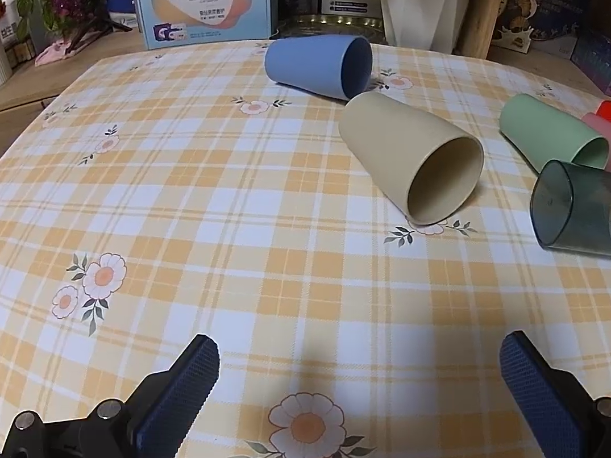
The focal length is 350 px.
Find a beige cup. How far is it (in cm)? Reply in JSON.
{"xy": [402, 153], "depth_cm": 21.5}
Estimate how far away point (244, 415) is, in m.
0.16
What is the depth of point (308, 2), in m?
0.62
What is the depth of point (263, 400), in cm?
16.3
